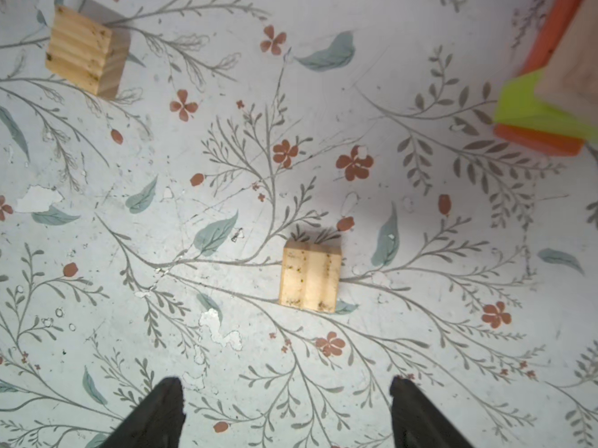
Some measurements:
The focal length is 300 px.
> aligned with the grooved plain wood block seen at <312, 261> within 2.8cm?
Yes.
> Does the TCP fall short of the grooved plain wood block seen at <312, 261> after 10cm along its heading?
No.
